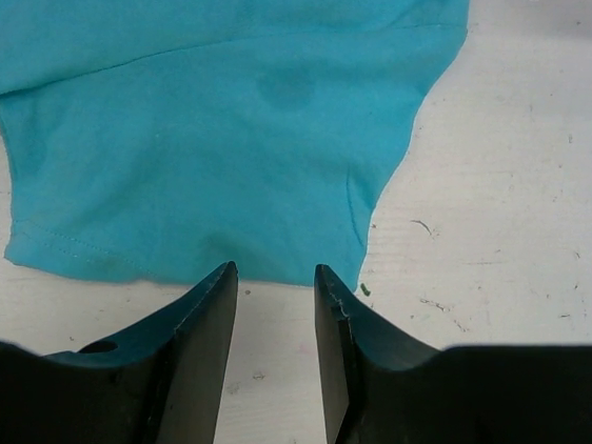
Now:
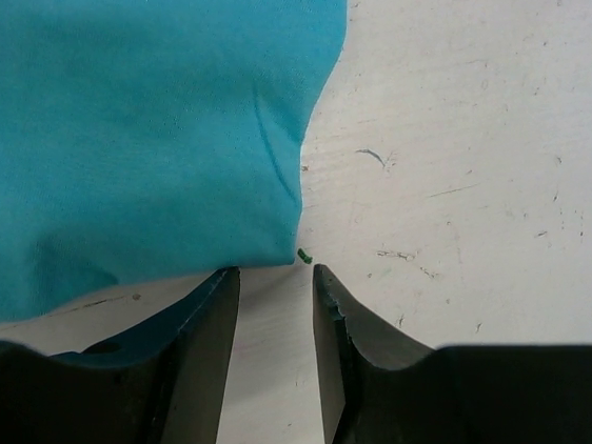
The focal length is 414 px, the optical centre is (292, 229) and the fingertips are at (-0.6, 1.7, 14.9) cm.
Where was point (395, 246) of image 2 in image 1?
[434, 298]
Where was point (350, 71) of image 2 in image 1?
[412, 167]
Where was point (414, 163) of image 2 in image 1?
[454, 236]
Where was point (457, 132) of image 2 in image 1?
[489, 219]
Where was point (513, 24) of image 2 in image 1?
[533, 151]
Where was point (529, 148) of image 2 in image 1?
[549, 241]
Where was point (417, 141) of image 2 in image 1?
[457, 221]
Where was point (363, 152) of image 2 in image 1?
[416, 222]
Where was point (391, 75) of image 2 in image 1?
[441, 173]
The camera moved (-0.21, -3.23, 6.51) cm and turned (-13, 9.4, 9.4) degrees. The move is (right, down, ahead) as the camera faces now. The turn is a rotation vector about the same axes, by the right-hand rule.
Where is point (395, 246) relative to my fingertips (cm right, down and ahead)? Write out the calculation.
In image 1: (434, 298)
Lens distortion: small
Without the rotation = (434, 298) rotated by (13, -9.4, -9.4) degrees = (362, 185)
Shift in y = 185 - 246 = -61 px
Pixels from centre = 185 - 229 = -44 px
Depth = (focal length * move down - pixels from centre * move ahead) / shift = (414 * (-3.23) - (-44) * 6.51) / (-61) = (-1337.22 - (-286.44)) / (-61) = -1050.78 / (-61) = 17.2 cm
Right of the camera = (x - centre x) * depth / focal length = (395 - 292) * 17.2 / 414 = 4.3 cm
Down from the camera = (y - centre y) * depth / focal length = (246 - 229) * 17.2 / 414 = 0.7 cm
Offset = (right, down, depth) - fingertips = (4.3, 0.7, 17.2) - (-0.6, 1.7, 14.9) = (4.9, -1.0, 2.3) cm
Between the fingers? no
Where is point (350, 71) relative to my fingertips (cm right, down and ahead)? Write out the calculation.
In image 1: (412, 167)
Lens distortion: small
Without the rotation = (412, 167) rotated by (13, -9.4, -9.4) degrees = (327, 55)
Shift in x = 327 - 350 = -23 px
Pixels from centre = 327 - 292 = 35 px
Depth = (focal length * move right - pixels from centre * move ahead) / shift = (414 * (-0.21) - 35 * 6.51) / (-23) = (-86.94 - 227.85) / (-23) = -314.79 / (-23) = 13.7 cm
Right of the camera = (x - centre x) * depth / focal length = (350 - 292) * 13.7 / 414 = 1.9 cm
Down from the camera = (y - centre y) * depth / focal length = (71 - 229) * 13.7 / 414 = -5.2 cm
Offset = (right, down, depth) - fingertips = (1.9, -5.2, 13.7) - (-0.6, 1.7, 14.9) = (2.5, -6.9, -1.2) cm
Between the fingers? no
